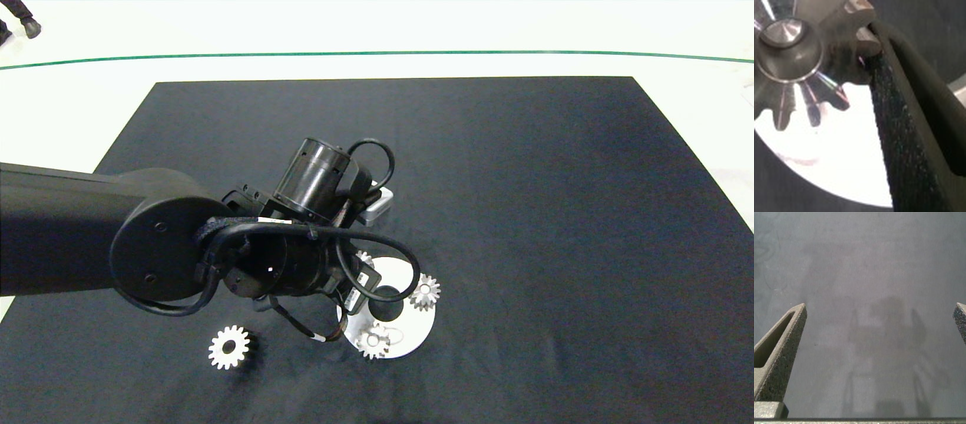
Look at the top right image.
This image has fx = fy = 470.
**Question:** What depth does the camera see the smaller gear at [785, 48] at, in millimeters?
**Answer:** ~108 mm

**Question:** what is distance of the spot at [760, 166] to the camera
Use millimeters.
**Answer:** ~176 mm

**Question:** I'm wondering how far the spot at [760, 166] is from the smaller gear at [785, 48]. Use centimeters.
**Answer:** ~8.0 cm

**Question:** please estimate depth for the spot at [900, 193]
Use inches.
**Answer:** ~4.0 in

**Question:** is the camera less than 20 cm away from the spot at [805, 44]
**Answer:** yes

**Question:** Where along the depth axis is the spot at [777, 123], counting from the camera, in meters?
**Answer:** ~0.115 m

